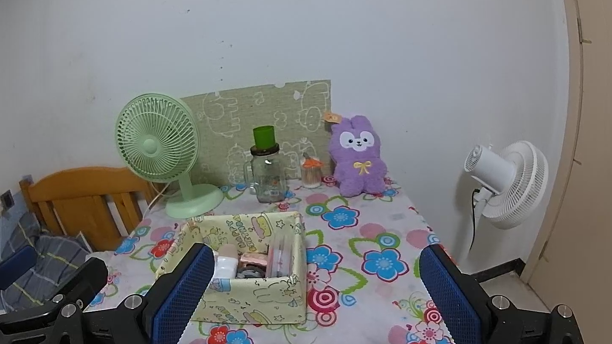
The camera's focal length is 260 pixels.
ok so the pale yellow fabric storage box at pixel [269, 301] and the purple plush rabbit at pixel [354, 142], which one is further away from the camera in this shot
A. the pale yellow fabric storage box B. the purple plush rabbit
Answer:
B
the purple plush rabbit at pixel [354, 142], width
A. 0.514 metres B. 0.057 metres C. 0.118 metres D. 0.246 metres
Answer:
C
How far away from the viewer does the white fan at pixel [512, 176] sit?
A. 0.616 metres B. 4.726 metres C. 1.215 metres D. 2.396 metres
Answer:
A
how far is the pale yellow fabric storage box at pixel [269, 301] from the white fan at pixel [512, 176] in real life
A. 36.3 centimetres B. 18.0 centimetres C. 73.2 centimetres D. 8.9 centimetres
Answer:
C
